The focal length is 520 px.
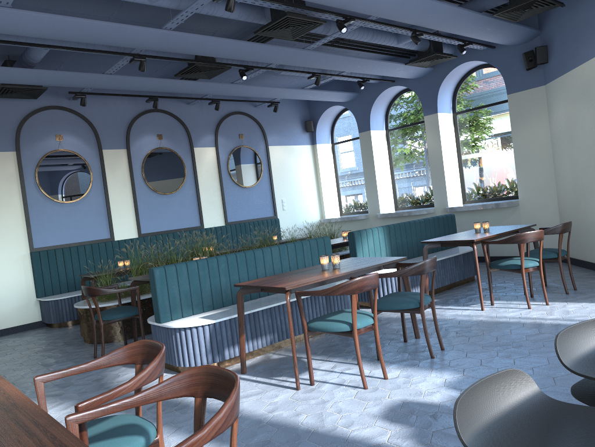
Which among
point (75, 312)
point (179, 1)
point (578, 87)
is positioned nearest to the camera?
point (179, 1)

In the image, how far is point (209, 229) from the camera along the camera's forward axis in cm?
974

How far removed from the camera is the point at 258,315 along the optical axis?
4771 millimetres

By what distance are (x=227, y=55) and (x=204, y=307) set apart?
3.45 meters

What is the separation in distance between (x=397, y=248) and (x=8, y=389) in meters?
5.33

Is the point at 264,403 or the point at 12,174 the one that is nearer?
the point at 264,403

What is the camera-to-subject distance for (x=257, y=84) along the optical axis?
34.4 ft

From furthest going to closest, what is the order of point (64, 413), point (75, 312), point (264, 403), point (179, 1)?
point (75, 312) → point (179, 1) → point (64, 413) → point (264, 403)

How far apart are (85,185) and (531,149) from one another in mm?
7113

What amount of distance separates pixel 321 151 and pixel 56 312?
21.4 feet

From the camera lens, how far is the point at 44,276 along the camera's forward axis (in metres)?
7.84

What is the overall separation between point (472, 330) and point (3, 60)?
281 inches

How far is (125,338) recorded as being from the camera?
586 cm

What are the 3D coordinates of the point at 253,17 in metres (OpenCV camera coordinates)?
(-0.52, -2.42, 6.06)

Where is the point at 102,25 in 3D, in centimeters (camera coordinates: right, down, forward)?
(-202, -204, 534)

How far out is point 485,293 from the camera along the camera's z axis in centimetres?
628

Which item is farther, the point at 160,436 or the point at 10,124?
the point at 10,124

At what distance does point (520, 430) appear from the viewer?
121 cm

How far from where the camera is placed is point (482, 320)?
5.06 m

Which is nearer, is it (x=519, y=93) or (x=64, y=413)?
(x=64, y=413)

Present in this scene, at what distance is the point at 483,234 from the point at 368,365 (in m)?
2.53

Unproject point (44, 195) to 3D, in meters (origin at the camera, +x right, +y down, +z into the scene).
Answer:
(-3.91, -0.44, 7.97)

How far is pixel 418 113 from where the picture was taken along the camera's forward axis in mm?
10071
